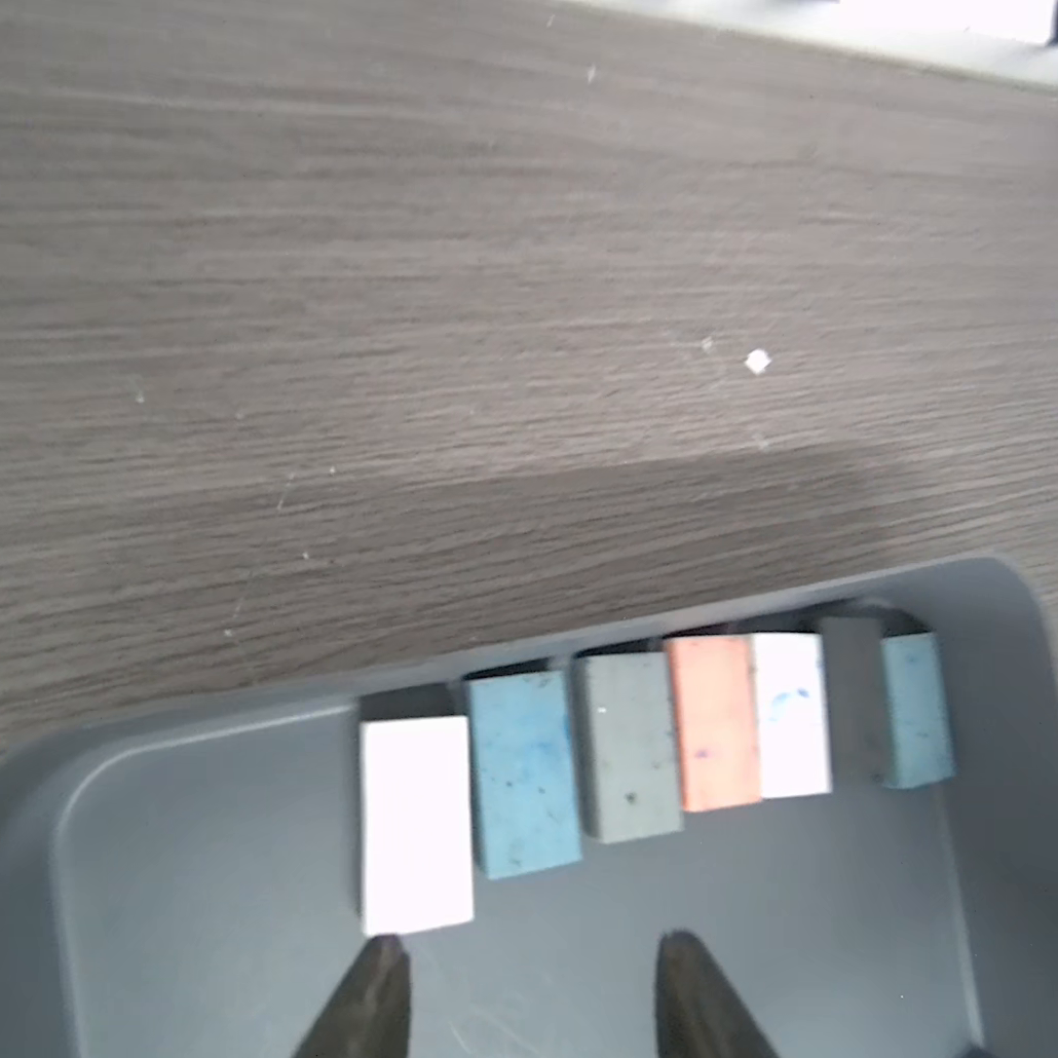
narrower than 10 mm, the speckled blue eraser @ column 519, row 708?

nope

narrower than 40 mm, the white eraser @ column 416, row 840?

yep

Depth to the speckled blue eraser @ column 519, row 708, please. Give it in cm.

approximately 16.7 cm

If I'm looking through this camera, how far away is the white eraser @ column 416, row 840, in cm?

approximately 15.5 cm

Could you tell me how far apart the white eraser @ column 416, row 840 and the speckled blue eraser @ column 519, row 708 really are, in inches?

approximately 1.5 in

